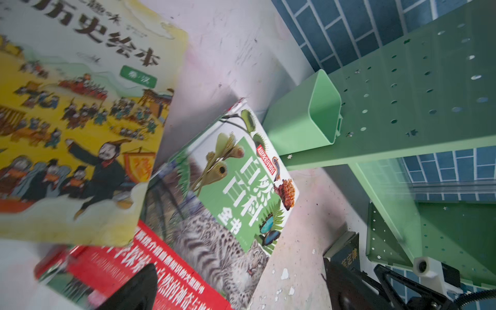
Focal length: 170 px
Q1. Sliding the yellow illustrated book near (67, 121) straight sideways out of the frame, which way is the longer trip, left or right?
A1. right

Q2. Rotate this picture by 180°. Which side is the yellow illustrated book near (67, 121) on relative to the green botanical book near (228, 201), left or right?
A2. right

